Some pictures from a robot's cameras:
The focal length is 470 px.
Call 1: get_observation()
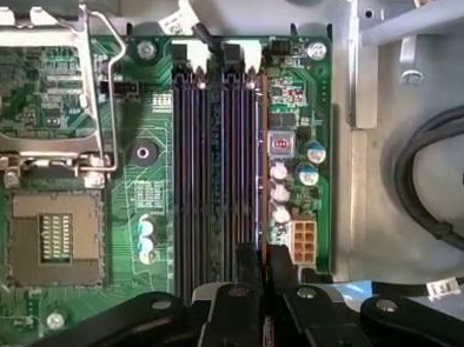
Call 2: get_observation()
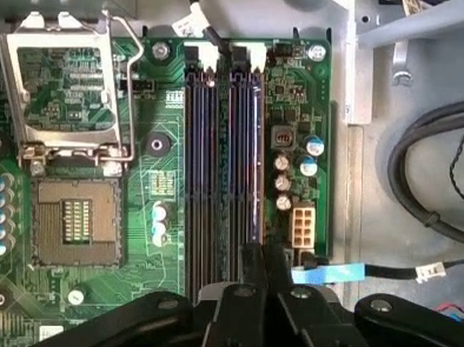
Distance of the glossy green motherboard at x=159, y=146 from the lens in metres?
about 0.216 m
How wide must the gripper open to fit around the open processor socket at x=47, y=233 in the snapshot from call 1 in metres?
about 0.038 m
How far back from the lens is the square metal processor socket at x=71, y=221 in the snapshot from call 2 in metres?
about 0.217 m
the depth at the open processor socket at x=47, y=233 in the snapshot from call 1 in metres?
about 0.197 m
